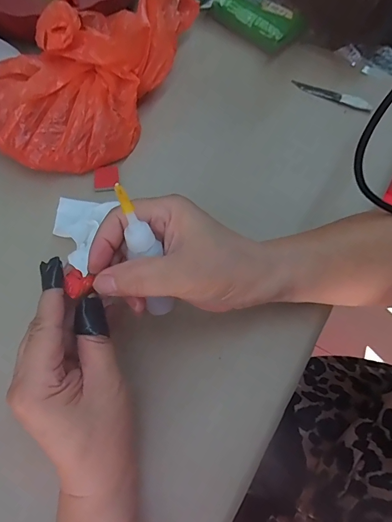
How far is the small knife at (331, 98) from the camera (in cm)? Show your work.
Opposite edges: (293, 84), (372, 108)
Real size parallel to the image plane: about 8.4 cm
Size in the image = sqrt((372 - 293)^2 + (108 - 84)^2) = 83 px
Focal length: about 360 px
Depth = focal length * real size / size in the image = 360 * 8.4 / 83 = 36.4 cm
